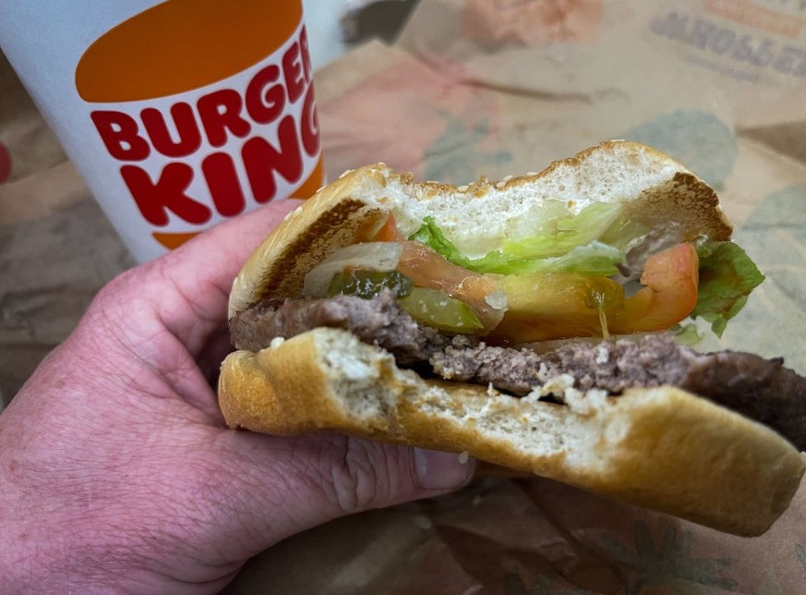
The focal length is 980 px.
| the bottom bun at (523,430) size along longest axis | 10.5 cm. |
